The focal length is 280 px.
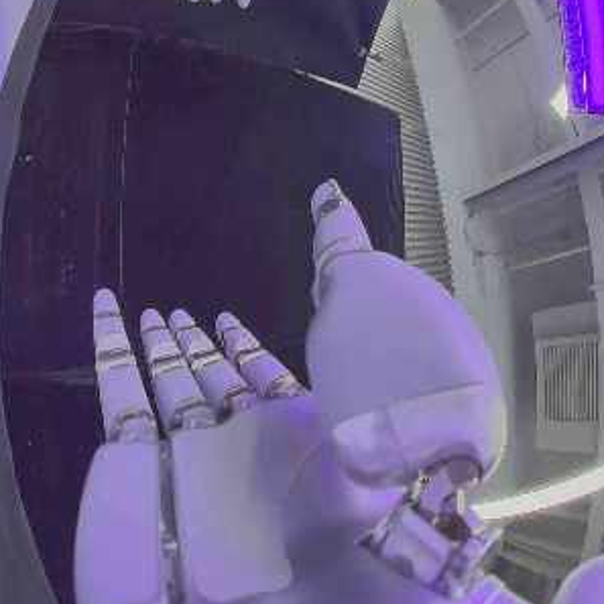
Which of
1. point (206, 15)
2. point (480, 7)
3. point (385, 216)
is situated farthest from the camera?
point (480, 7)

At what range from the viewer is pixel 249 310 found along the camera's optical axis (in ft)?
2.782

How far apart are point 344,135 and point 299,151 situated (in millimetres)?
217

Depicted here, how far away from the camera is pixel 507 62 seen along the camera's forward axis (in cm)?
167.9

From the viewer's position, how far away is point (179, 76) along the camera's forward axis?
66.7cm

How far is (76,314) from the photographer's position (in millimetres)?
643

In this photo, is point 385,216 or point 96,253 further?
point 385,216

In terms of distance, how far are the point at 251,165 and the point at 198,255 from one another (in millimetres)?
278

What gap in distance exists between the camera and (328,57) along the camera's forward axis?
0.852m

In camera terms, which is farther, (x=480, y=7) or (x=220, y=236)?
(x=480, y=7)

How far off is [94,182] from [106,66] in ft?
0.934

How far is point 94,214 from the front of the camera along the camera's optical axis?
25.35 inches

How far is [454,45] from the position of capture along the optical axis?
185.3 cm

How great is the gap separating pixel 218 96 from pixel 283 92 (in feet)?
0.771

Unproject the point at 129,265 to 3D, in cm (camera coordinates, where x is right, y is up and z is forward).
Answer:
(-49.4, 6.5, 69.5)

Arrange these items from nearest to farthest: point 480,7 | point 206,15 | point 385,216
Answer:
point 206,15 → point 385,216 → point 480,7

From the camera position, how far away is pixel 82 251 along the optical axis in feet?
2.111

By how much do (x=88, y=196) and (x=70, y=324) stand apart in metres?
0.299

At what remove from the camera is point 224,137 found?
0.758 m

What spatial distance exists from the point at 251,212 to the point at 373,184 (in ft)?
1.726

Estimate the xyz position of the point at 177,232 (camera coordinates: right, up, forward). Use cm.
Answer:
(-36.2, 15.0, 74.0)

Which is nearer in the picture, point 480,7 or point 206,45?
point 206,45

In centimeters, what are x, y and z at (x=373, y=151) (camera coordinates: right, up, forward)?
(29.8, 49.4, 103.6)
